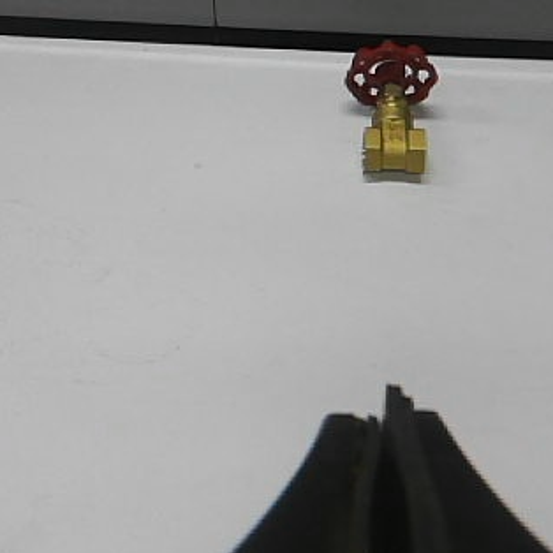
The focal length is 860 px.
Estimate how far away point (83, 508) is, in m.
0.334
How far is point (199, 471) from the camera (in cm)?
34.8
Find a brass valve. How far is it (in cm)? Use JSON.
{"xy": [390, 76], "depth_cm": 49.3}
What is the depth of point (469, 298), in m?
0.422
